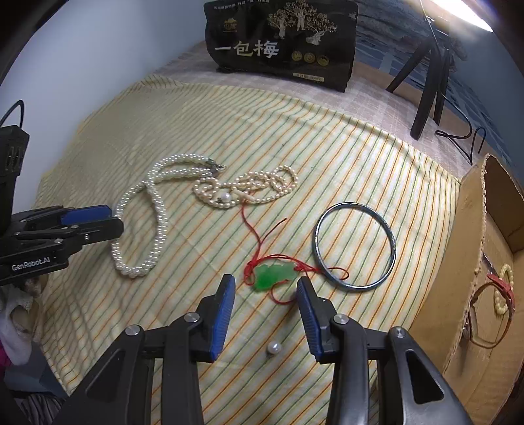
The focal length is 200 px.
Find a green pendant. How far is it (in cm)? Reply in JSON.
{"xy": [266, 275], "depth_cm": 13.6}
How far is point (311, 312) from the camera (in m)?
0.09
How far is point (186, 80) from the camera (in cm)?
27.0
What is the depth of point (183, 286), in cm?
13.8
